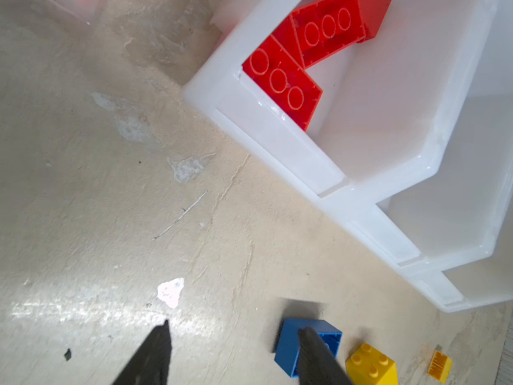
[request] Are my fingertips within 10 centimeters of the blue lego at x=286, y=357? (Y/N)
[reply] N
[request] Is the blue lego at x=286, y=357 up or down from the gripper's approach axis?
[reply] It's down in the gripper's frame.
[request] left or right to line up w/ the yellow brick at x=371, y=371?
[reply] Right.
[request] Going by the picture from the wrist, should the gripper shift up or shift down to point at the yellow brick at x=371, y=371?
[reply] Down in the wrist-cam view.
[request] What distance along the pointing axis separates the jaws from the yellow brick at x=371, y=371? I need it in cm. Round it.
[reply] About 9 centimeters along the axis.
